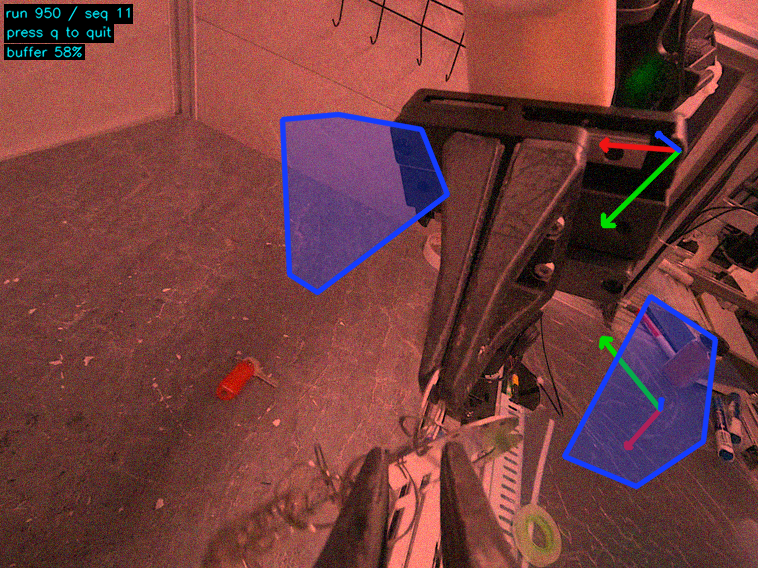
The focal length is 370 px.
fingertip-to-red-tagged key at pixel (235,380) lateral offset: 199 millimetres left.
